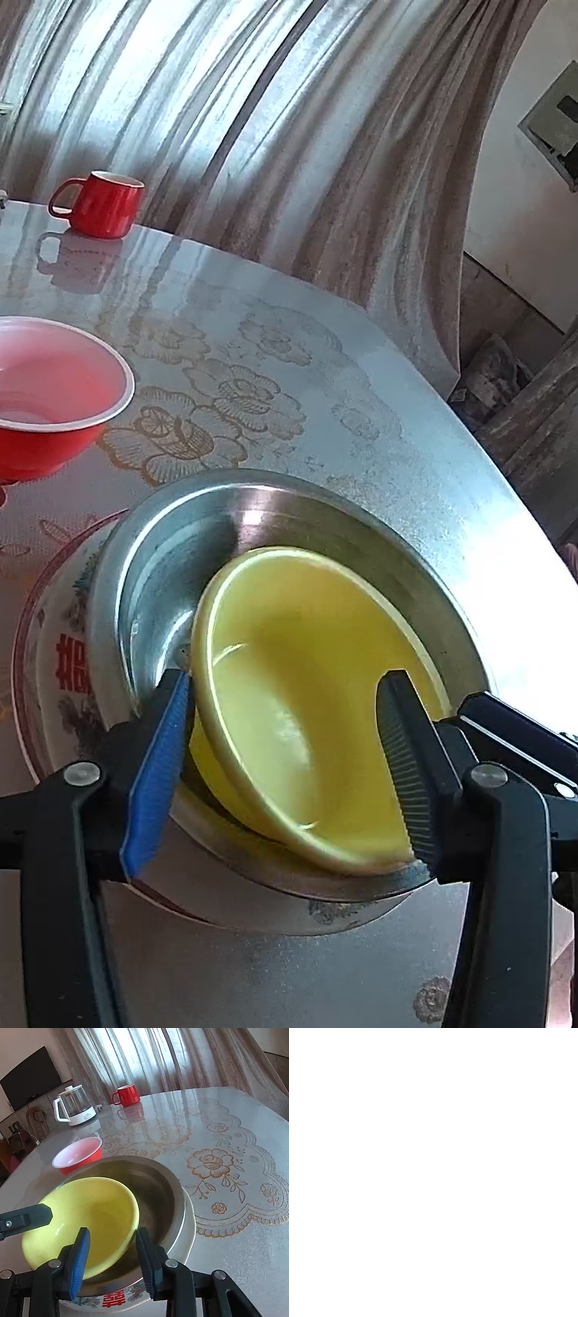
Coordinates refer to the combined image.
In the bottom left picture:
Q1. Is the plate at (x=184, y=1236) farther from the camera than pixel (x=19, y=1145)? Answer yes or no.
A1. No.

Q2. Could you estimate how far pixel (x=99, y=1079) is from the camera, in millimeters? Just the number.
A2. 1578

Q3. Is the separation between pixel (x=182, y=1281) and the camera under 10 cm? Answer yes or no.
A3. Yes.

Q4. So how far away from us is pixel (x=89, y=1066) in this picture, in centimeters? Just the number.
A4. 147.4

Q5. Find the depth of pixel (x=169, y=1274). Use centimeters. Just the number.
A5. 6.9

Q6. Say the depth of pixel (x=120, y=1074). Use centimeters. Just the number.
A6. 152.7

